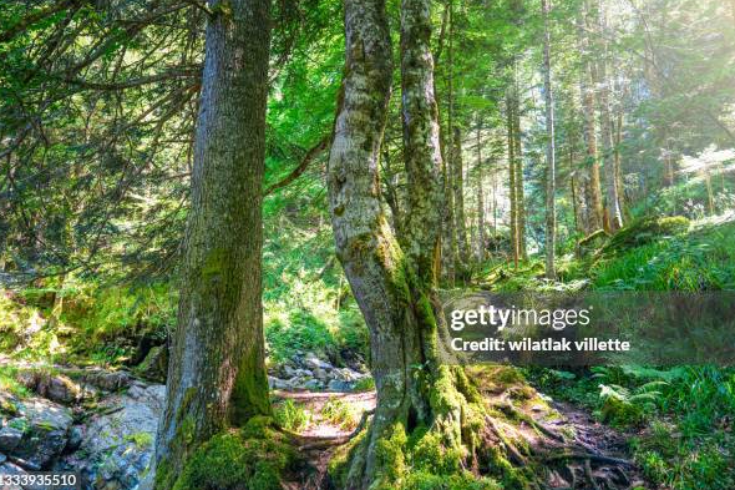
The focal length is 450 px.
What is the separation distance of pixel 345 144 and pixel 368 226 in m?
0.67

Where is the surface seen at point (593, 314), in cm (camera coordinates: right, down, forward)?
(317, 98, 629)

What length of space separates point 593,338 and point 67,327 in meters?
11.1

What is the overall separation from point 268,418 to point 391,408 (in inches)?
48.9

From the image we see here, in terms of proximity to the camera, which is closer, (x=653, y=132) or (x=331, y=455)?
(x=331, y=455)

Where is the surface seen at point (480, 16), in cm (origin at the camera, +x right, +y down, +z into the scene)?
(229, -464, 909)

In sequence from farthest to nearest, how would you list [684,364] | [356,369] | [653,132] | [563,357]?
[356,369], [653,132], [563,357], [684,364]

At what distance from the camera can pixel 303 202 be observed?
36.9 ft

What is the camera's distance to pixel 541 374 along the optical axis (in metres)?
6.22

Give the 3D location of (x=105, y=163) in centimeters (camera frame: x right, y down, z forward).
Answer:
(-324, -100, 552)

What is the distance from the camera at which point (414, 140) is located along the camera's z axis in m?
4.32

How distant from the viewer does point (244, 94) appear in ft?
13.8

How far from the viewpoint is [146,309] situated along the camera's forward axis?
10616 mm

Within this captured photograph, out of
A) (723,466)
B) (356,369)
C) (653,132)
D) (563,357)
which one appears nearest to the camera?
(723,466)

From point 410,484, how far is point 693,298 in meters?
4.60

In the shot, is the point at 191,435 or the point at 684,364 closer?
the point at 191,435

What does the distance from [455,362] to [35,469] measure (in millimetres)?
6551

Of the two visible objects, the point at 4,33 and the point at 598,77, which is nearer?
the point at 4,33

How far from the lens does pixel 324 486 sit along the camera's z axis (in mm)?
3355

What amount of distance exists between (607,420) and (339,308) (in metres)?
12.8

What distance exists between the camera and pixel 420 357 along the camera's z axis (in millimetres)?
3416

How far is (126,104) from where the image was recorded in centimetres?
640

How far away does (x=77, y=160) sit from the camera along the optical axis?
518 cm
